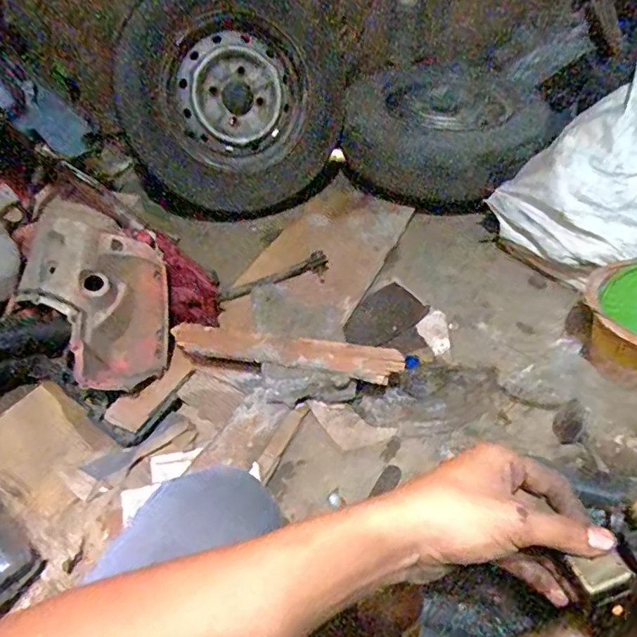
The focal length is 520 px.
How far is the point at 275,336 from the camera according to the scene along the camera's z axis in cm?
95.1

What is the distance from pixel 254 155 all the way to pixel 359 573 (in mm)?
1189

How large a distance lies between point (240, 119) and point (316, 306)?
539mm

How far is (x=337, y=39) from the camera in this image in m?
1.328

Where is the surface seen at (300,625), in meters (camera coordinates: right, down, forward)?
(-0.010, 0.172, 0.292)

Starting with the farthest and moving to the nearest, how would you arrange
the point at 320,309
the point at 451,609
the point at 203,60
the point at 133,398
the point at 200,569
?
the point at 203,60
the point at 320,309
the point at 133,398
the point at 451,609
the point at 200,569

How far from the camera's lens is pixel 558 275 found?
1107 millimetres

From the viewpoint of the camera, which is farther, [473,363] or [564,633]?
[473,363]

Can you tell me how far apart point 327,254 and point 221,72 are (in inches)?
19.02

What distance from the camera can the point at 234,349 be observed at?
0.967 m

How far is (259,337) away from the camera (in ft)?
3.140

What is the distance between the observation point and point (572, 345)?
1.015 metres

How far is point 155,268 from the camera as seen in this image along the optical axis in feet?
3.161

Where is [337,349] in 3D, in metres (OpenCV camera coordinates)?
(0.033, 0.054, 0.926)

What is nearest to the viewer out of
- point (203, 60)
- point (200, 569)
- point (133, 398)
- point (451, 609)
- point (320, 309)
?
point (200, 569)

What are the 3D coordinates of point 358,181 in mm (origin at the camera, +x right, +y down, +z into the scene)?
(110, -381, 1448)

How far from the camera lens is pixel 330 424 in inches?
37.43

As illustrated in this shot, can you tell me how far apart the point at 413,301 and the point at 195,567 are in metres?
0.925

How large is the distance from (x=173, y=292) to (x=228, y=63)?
587mm

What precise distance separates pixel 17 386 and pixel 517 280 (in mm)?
1033

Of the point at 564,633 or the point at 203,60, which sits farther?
the point at 203,60

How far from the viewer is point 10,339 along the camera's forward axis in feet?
2.914
